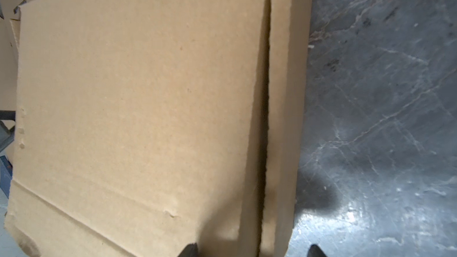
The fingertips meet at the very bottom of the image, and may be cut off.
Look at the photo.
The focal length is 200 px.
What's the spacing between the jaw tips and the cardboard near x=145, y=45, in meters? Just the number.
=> 0.115
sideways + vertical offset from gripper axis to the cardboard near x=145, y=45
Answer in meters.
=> 0.056 left / 0.083 up
